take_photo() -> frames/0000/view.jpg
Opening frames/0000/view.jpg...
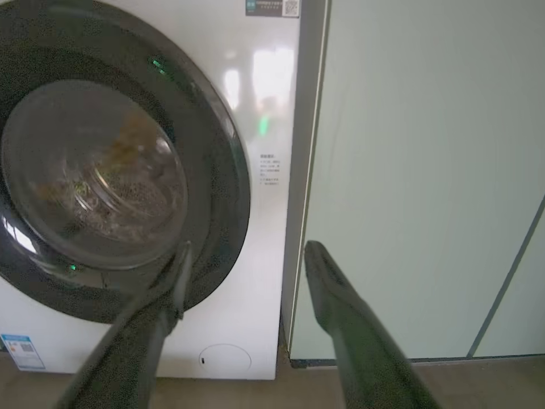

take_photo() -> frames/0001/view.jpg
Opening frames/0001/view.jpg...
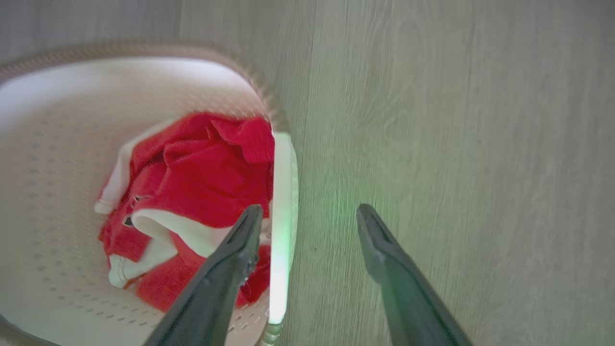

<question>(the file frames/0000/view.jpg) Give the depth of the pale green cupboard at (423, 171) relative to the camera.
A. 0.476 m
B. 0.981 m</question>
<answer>A.</answer>
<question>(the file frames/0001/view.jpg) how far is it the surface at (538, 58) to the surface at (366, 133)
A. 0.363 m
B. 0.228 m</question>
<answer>B.</answer>
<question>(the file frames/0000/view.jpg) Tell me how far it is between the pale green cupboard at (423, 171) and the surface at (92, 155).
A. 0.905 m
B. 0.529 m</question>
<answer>B.</answer>
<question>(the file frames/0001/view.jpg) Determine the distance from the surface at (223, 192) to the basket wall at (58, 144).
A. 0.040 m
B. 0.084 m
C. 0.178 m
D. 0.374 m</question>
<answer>C.</answer>
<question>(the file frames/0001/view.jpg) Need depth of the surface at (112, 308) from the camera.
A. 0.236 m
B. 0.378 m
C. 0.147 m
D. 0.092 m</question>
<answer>A.</answer>
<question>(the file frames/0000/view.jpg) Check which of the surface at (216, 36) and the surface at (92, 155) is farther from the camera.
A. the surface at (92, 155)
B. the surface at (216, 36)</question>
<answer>A.</answer>
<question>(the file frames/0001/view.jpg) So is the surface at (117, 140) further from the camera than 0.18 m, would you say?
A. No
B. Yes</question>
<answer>B.</answer>
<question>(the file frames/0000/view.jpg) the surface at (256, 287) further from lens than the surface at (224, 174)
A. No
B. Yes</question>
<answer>B.</answer>
